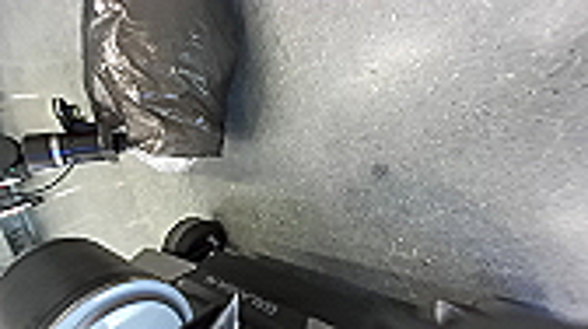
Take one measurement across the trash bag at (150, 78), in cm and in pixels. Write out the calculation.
Actual size ~ 20.1 cm
Opposite edges: (85, 78), (225, 78)
Size in the image = 225 - 85 = 140 px
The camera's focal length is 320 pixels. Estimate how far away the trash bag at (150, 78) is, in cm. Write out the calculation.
Depth = focal length * actual size / size in the image = 320 * 20.1 / 140 = 45.9 cm
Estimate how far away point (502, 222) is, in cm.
35.1
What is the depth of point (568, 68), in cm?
27.9
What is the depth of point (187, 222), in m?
0.688
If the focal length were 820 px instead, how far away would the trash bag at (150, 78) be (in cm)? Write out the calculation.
Depth = focal length * actual size / size in the image = 820 * 20.1 / 140 = 117.7 cm
